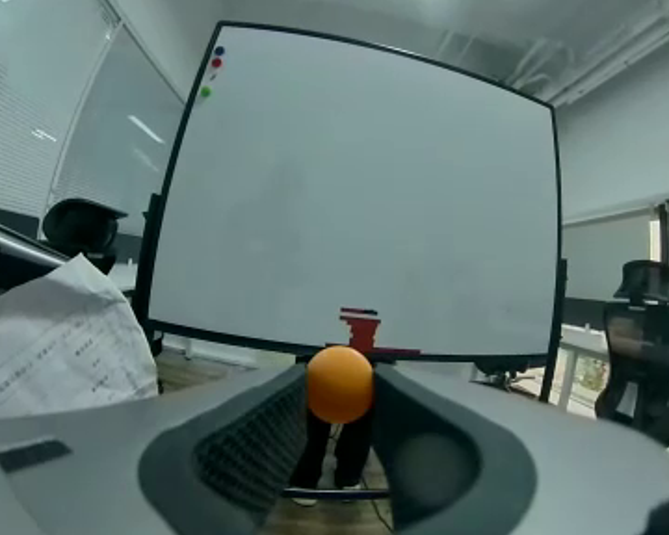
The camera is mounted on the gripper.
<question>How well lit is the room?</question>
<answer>Fairly bright, evenly lit</answer>
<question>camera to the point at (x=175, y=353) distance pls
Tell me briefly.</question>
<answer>Looks like 2.6 meters.</answer>
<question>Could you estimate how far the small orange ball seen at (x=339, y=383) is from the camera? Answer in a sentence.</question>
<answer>The small orange ball seen at (x=339, y=383) sits about 0.1 meters away.</answer>
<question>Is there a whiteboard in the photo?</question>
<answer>Yes, there is</answer>
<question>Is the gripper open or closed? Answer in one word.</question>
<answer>Closed</answer>
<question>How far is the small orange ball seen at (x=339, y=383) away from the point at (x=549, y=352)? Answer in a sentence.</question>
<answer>My estimate is 1.0 meters.</answer>
